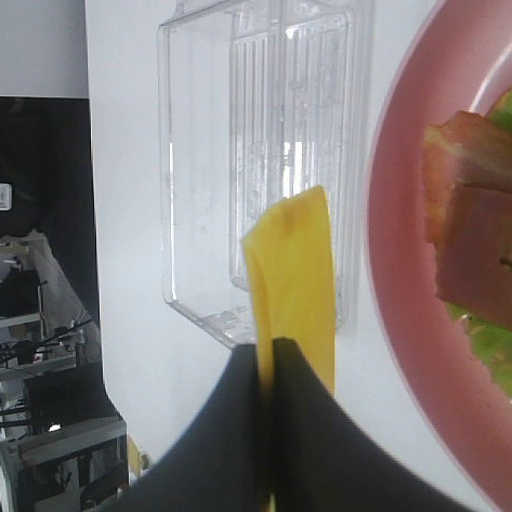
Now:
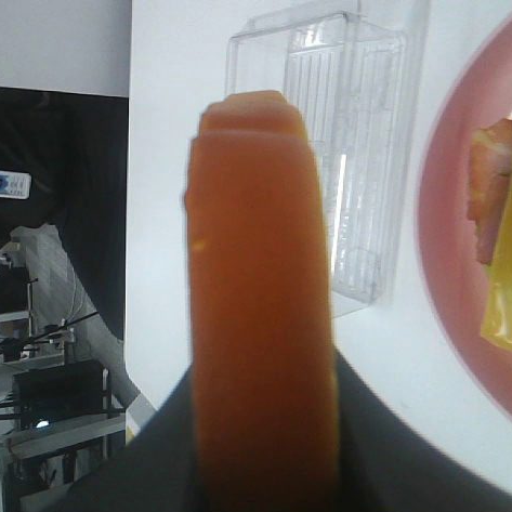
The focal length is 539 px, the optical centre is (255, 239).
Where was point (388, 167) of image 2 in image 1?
[341, 171]
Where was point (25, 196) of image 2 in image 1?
[7, 207]
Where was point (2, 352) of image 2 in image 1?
[16, 355]
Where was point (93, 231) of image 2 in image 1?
[77, 237]
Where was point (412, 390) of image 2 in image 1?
[382, 439]
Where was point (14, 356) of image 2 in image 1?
[28, 359]
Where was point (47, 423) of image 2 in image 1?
[59, 427]
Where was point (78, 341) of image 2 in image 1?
[88, 342]
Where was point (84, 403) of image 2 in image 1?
[96, 405]
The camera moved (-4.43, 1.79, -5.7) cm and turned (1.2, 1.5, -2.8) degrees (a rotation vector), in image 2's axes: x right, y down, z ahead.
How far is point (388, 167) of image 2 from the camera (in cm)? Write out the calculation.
Same point in image 1: (341, 171)
Lens distortion: small
With the camera's turn undone = (341, 171) rotated by (-1.2, -1.5, 2.8) degrees = (329, 187)
Disparity in x = 329 - 388 = -59 px
Pixels from centre = 329 - 255 = 74 px
Depth = (focal length * move right - pixels from centre * move ahead) / disparity = (539 * (-4.43) - 74 * (-5.7)) / (-59) = (-2387.77 - (-421.8)) / (-59) = -1965.97 / (-59) = 33.3 cm
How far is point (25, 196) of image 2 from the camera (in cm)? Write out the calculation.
Same point in image 1: (7, 207)
Lens distortion: small
With the camera's turn undone = (7, 207) rotated by (-1.2, -1.5, 2.8) degrees = (-8, 205)
Disparity in x = -8 - 25 = -33 px
Pixels from centre = -8 - 255 = -263 px
Depth = (focal length * move right - pixels from centre * move ahead) / disparity = (539 * (-4.43) - (-263) * (-5.7)) / (-33) = (-2387.77 - 1499.1) / (-33) = -3886.87 / (-33) = 117.8 cm
